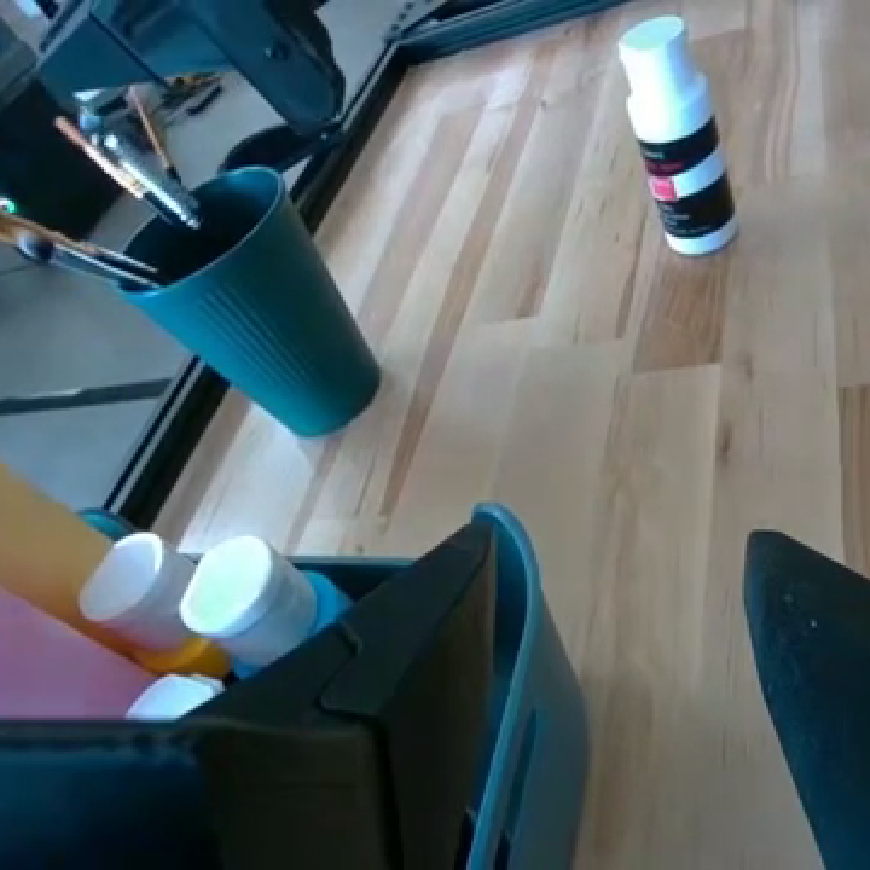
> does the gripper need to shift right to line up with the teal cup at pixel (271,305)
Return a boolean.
False
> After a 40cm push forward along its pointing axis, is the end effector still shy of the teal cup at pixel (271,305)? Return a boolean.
False
